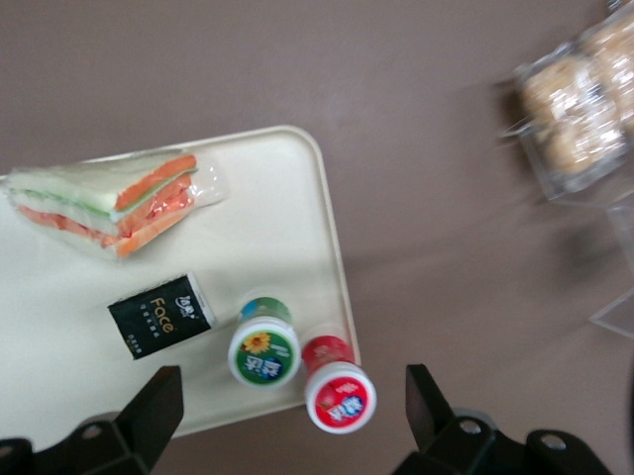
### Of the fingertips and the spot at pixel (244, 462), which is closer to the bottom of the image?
The spot at pixel (244, 462) is closer to the bottom edge than the fingertips.

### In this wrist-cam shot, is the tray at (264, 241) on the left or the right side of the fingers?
To center on the tray at (264, 241), the arm must translate left.

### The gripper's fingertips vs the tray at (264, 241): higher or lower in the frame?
In the frame, the gripper's fingertips appear lower than the tray at (264, 241).

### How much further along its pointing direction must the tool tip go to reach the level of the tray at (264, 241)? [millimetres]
Projected onto the approach axis, the distance from the fingertips to the tray at (264, 241) comes to 214 mm.

